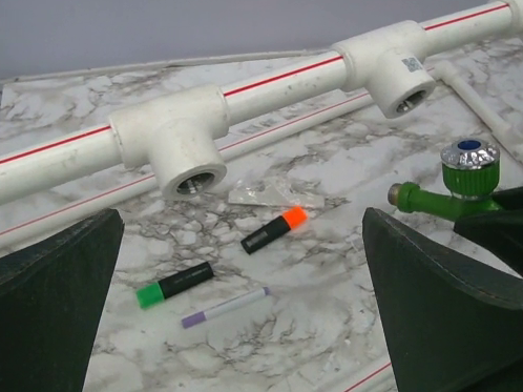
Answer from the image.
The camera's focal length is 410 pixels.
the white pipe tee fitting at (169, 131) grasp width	6.1 centimeters.
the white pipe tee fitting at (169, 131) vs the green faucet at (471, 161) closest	The white pipe tee fitting.
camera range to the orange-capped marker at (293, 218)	61.5 centimeters.
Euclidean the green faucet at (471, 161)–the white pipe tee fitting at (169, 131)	20.3 centimeters.
